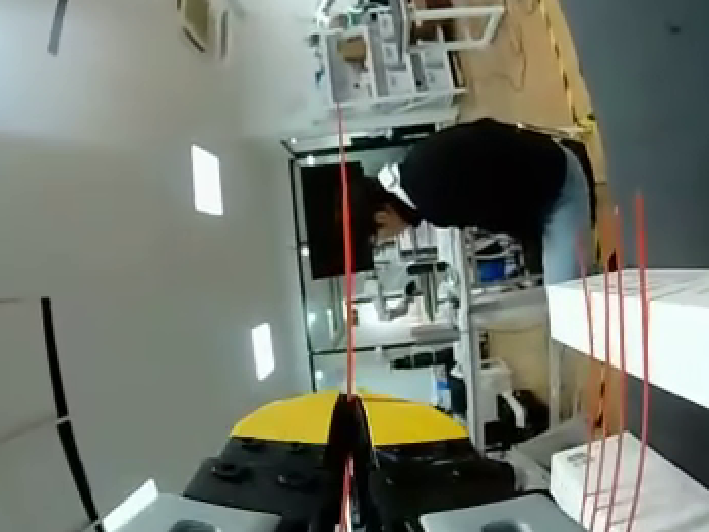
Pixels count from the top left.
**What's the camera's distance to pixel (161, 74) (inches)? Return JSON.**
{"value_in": 112.7}

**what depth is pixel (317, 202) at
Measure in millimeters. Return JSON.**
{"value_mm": 2236}

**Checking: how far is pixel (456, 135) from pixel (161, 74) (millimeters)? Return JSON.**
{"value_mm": 2658}

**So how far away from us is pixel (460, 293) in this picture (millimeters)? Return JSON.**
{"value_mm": 1898}

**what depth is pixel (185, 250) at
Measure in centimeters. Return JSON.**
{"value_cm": 326.1}

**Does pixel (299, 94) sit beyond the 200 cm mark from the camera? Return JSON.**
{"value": true}

